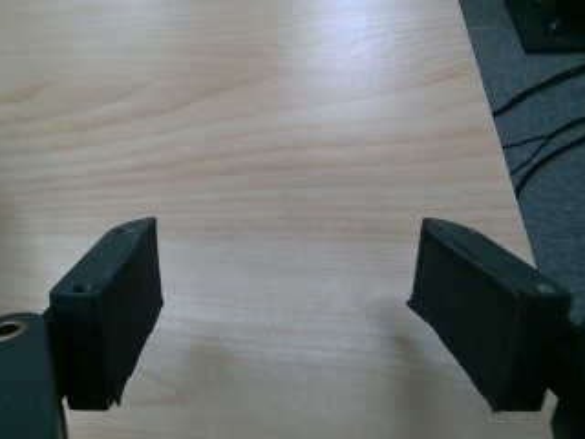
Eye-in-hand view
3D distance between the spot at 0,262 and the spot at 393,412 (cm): 14
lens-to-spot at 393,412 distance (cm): 11
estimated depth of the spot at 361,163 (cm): 15
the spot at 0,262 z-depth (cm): 14
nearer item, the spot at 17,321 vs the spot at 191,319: spot at 17,321
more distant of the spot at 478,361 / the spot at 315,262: spot at 315,262
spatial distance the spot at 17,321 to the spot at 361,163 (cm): 12
